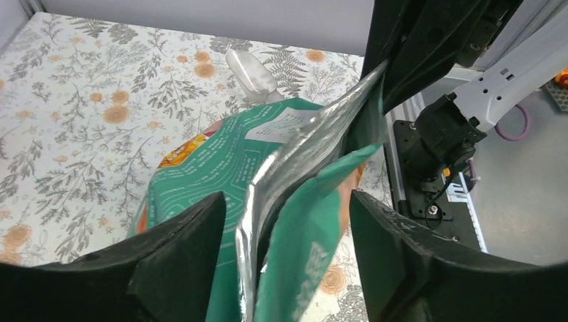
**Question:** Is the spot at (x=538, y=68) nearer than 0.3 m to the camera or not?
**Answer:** no

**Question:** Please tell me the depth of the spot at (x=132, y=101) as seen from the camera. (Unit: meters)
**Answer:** 0.554 m

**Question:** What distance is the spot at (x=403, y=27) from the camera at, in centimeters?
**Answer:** 15.5 cm

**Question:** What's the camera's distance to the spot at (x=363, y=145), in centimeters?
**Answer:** 17.0 cm

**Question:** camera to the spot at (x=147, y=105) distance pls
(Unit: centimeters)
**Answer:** 55.2 cm

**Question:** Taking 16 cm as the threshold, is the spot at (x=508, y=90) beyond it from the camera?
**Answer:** yes

